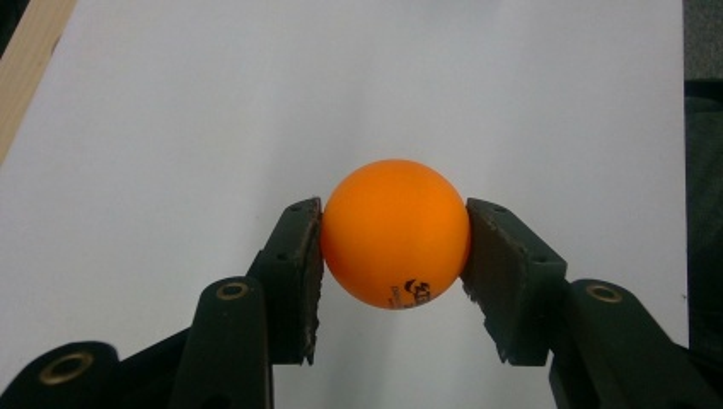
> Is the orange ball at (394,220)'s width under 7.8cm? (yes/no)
Yes.
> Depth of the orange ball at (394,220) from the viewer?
7.5cm.
